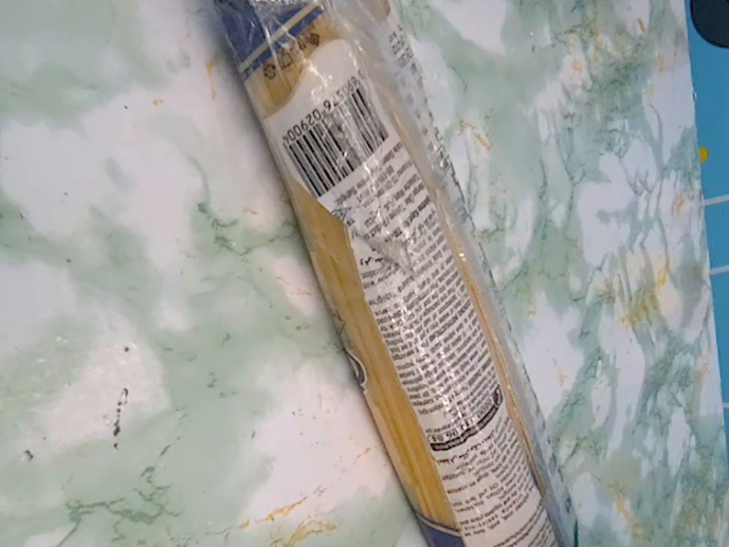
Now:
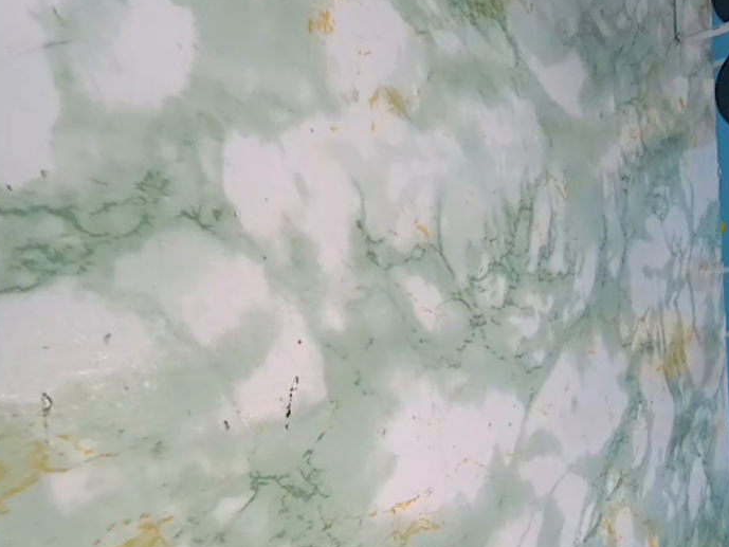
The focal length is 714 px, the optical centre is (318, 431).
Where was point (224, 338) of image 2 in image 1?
[18, 357]
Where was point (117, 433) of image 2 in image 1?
out of view
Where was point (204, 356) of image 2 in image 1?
out of view
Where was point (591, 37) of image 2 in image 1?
out of view
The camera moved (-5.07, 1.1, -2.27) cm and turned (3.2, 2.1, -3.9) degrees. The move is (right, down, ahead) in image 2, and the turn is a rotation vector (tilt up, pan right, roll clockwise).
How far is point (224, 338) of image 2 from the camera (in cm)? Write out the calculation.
Same point in image 1: (18, 357)
Lens distortion: small
Corrected for the turn = (18, 357) rotated by (-3.2, -2.1, 3.9) degrees = (-7, 375)
Shift in x = -7 − 224 = -231 px
Pixels from centre = -7 − 318 = -325 px
Depth = (focal length × move right − pixels from centre × move ahead) ÷ shift = (714 × (-5.07) − (-325) × (-2.27)) ÷ (-231) = (-3619.98 − 737.75) ÷ (-231) = -4357.73 ÷ (-231) = 18.9 cm
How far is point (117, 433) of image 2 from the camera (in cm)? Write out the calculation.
Same point in image 1: out of view, so can't triangulate
Estimated depth ≈ 16.3 cm
